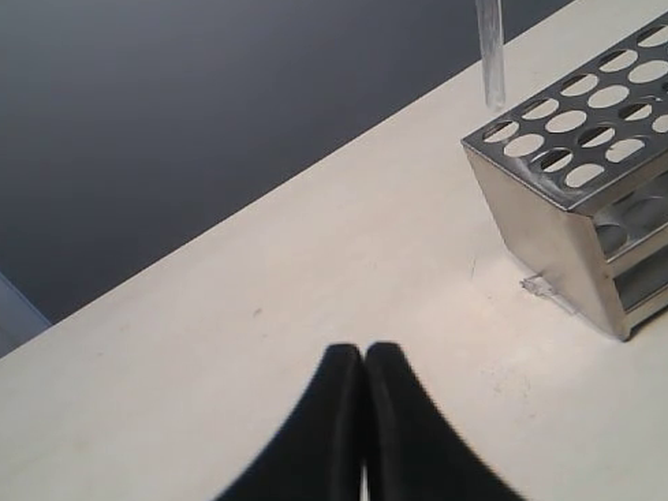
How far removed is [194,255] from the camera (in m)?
0.674

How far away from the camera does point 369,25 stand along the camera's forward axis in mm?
986

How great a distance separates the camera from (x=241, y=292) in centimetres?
57.6

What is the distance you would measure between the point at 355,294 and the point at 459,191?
12.2 centimetres

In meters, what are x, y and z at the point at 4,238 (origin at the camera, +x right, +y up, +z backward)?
(-0.488, 0.019, -1.023)

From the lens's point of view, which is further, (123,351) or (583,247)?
(123,351)

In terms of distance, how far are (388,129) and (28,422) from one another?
42.3 cm

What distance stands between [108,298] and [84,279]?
40.5 cm

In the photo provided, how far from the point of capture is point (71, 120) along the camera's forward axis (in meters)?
0.967

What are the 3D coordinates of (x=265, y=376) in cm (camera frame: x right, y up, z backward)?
(-4.7, -8.7, -47.2)

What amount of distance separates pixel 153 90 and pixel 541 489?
32.40 inches

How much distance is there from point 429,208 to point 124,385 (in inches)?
11.10

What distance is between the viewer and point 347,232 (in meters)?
0.565

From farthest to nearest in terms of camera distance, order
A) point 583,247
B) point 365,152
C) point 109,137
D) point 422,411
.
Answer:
1. point 109,137
2. point 365,152
3. point 583,247
4. point 422,411

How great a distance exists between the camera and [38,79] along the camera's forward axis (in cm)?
93.7

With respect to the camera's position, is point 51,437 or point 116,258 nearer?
point 51,437

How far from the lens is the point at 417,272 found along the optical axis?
47.6 cm

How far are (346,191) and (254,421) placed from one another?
0.833 ft

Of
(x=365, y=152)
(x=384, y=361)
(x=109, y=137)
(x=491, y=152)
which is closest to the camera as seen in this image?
(x=384, y=361)

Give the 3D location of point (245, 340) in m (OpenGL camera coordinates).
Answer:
(-0.067, -0.068, -0.519)

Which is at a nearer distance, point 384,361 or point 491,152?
point 384,361

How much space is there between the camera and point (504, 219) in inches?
15.78

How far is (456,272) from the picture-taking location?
45.4cm
